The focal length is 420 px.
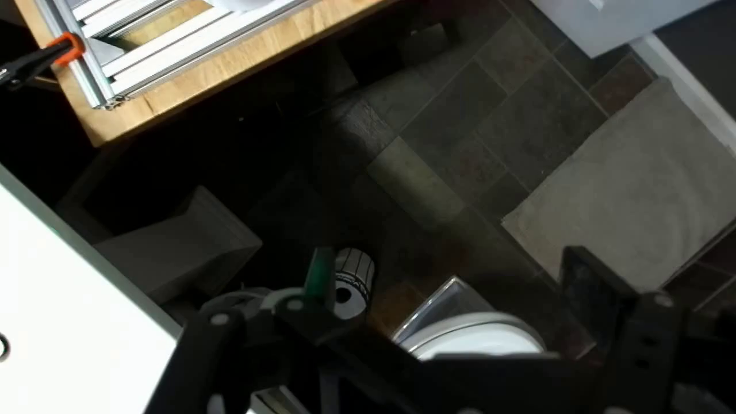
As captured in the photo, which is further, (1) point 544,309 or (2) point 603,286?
(1) point 544,309

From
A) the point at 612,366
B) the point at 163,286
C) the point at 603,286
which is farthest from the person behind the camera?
the point at 163,286

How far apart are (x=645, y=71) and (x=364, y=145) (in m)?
0.908

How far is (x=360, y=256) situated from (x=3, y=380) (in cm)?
84.7

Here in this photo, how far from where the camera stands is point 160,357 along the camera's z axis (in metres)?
0.470

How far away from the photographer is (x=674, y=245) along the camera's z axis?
1418mm

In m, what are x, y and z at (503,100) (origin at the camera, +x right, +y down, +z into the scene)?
(0.427, -0.355, 1.361)

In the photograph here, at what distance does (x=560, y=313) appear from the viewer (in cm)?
149.3

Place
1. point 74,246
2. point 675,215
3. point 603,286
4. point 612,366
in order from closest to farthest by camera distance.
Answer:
point 612,366 < point 603,286 < point 74,246 < point 675,215

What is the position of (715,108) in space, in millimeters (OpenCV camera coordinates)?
(1010, -299, 1243)

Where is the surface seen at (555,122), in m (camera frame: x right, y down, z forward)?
(0.594, -0.285, 1.365)

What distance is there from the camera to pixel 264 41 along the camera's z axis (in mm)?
561

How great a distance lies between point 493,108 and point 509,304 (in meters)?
0.682

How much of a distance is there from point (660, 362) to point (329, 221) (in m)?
1.397

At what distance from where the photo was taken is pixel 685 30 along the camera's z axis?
3.359 ft

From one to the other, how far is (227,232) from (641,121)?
1.389 m

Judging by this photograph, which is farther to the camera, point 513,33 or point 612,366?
point 513,33

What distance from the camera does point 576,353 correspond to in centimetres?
152.9

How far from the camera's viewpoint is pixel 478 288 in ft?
4.878

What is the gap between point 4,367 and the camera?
2.038ft

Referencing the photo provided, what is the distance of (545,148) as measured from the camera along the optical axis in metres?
1.382

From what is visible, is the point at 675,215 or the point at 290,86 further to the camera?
the point at 675,215

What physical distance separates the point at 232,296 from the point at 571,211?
3.677ft
